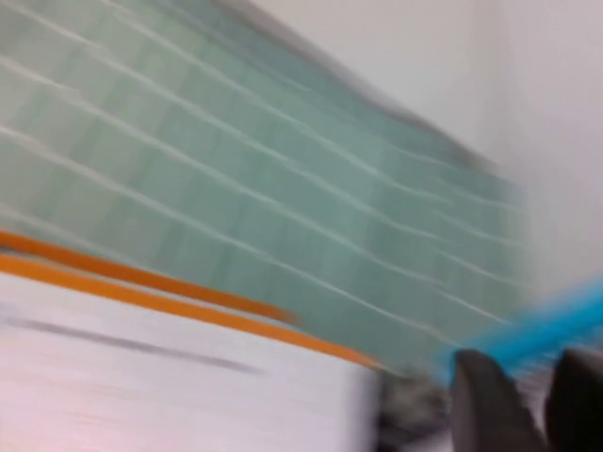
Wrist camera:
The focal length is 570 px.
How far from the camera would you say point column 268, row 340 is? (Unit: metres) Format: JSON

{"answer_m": 0.300}

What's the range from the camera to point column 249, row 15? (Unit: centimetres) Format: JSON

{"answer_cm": 53.0}

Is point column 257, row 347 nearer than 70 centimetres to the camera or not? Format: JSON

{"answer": true}

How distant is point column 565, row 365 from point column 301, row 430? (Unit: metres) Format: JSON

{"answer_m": 0.195}

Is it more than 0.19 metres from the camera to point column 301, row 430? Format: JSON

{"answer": true}

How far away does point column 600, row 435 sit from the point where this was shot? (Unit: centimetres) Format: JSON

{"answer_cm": 9.9}

